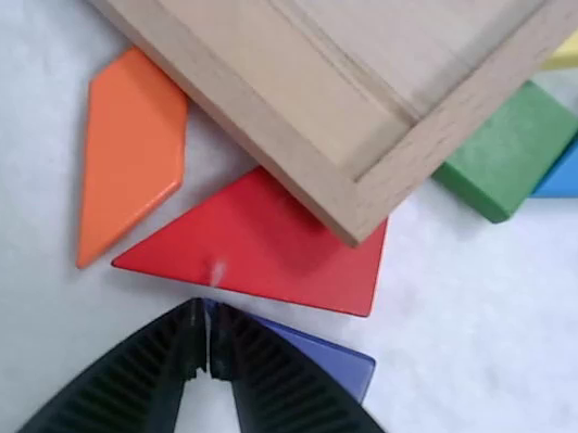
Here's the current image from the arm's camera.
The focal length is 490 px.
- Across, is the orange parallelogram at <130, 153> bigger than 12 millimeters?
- yes
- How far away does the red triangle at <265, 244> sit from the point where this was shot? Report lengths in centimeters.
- 13.6 centimeters
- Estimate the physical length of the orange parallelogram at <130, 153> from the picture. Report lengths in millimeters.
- 50 millimeters
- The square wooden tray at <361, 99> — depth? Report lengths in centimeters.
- 13.2 centimeters
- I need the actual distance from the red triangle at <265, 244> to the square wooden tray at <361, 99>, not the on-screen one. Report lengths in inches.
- 1.8 inches
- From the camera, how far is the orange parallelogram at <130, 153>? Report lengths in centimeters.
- 13.5 centimeters
